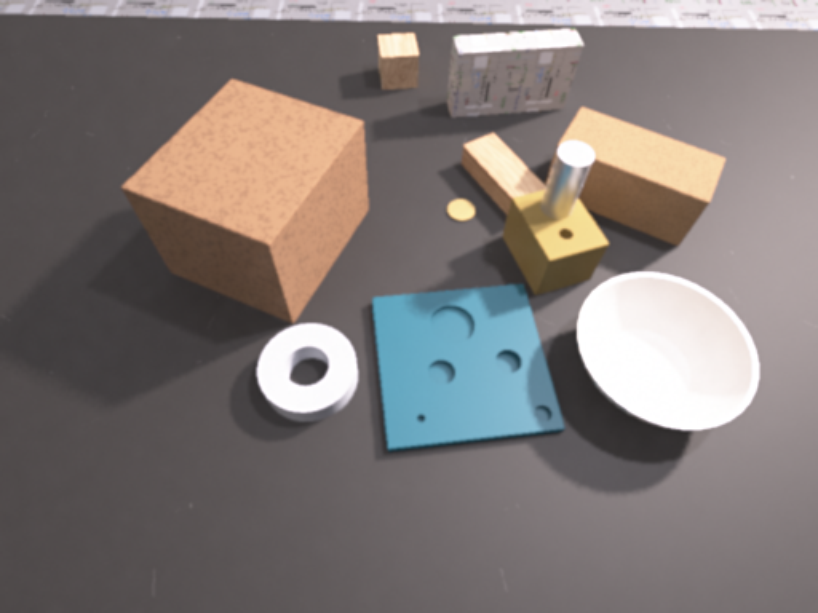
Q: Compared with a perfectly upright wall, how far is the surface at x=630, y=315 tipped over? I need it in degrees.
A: 46
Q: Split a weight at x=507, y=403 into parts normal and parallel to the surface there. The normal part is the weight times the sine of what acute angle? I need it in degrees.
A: 90
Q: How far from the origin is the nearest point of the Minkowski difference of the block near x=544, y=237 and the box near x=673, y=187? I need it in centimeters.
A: 3.0
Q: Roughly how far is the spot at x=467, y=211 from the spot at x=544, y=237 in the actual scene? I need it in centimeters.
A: 9.4
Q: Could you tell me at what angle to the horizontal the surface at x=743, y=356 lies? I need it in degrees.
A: 67
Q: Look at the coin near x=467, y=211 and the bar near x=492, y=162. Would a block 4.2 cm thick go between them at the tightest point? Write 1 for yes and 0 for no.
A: 0
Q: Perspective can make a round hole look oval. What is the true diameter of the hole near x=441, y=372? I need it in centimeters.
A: 2.0
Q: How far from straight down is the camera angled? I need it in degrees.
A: 32
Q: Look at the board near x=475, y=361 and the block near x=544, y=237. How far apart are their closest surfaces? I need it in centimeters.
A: 0.8
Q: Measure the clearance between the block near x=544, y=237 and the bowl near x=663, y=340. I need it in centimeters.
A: 2.5
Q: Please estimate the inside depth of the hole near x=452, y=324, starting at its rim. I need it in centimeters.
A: 0.4
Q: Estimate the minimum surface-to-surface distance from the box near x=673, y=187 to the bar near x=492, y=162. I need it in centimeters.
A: 1.2
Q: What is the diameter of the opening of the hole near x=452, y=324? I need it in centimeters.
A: 3.4
